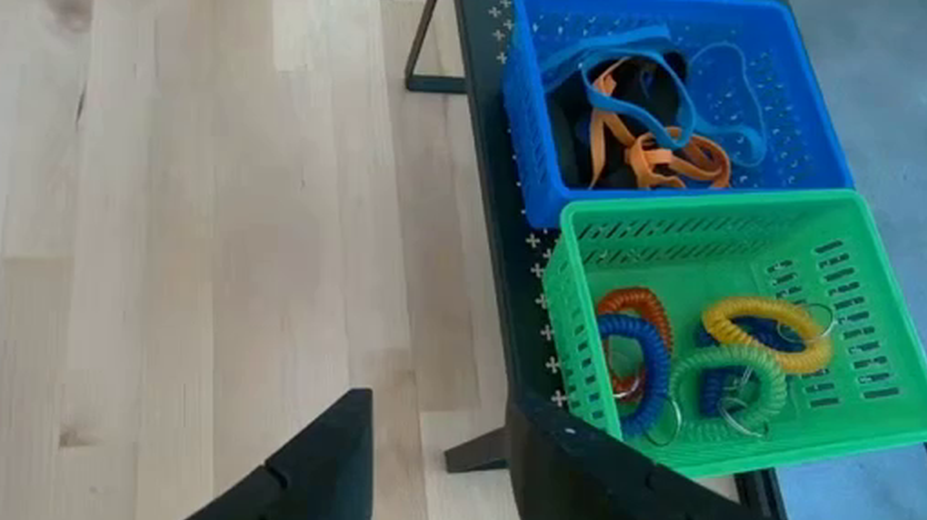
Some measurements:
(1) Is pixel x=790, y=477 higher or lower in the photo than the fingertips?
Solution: lower
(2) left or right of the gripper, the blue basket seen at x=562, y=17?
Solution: right
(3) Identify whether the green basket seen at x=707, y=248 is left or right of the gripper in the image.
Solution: right
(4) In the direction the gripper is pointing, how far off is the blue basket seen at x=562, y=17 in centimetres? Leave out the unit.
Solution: 22.9
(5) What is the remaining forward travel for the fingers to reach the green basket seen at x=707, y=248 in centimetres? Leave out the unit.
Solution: 19.2
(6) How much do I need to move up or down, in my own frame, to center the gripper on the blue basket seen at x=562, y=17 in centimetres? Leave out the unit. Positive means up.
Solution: 9.1
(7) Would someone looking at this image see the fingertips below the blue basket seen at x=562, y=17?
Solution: yes
